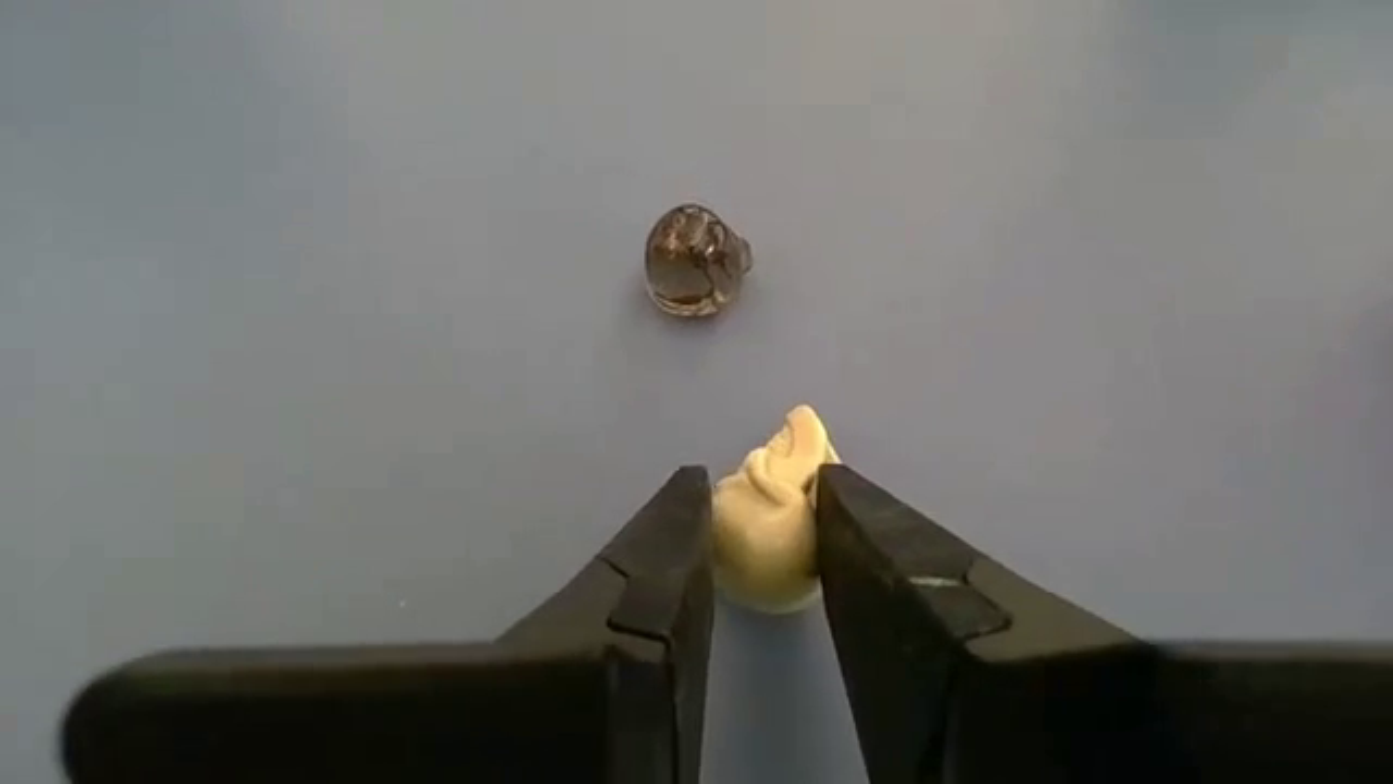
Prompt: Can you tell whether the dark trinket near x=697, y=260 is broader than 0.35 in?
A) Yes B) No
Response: A)

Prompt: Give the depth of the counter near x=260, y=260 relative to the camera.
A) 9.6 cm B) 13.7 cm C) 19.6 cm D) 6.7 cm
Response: B)

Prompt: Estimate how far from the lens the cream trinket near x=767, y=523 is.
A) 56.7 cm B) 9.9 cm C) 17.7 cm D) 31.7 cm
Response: B)

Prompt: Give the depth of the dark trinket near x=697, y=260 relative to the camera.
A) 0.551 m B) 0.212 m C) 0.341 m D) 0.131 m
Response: D)

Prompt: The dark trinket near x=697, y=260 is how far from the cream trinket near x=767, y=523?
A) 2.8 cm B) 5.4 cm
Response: B)

